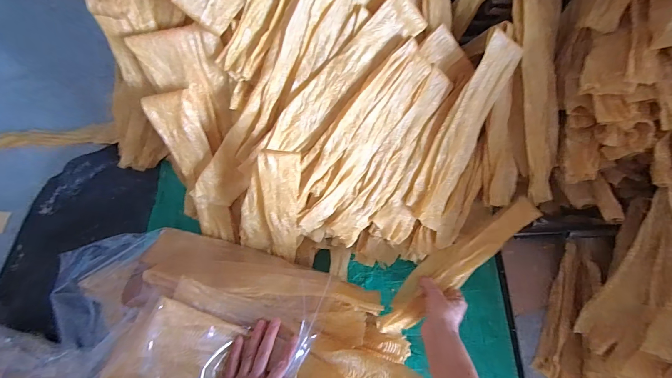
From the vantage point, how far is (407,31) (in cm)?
49.4

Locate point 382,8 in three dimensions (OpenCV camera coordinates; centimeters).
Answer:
(7.4, -28.6, 47.7)

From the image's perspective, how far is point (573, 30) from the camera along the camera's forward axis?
1.785ft

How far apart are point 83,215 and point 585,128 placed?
102.4cm

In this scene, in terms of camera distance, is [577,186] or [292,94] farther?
[577,186]

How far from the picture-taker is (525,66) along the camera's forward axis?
54.4 centimetres

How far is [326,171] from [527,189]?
41.9cm

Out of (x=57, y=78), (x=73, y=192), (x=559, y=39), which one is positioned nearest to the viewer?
(x=559, y=39)

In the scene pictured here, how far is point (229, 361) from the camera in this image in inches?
16.78

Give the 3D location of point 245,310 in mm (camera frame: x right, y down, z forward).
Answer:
(-139, 188, 463)

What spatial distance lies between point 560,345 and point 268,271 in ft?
1.841

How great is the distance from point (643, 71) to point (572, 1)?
19.6 cm

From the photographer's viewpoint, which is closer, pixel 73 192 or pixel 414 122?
pixel 414 122

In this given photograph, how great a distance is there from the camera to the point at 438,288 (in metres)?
0.498

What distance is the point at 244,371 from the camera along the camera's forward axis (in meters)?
0.416

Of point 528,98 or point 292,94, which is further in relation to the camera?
point 528,98

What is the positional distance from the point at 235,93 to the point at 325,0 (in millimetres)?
200

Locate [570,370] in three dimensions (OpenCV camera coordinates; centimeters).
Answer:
(42.7, 33.0, 54.7)

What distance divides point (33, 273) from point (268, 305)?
544 millimetres

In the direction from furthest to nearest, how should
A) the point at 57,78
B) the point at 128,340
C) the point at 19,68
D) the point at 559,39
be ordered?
the point at 57,78
the point at 19,68
the point at 559,39
the point at 128,340

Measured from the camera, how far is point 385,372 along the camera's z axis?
41.4 centimetres

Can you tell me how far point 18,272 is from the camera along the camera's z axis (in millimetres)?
614

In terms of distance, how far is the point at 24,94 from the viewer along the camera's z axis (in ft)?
4.295
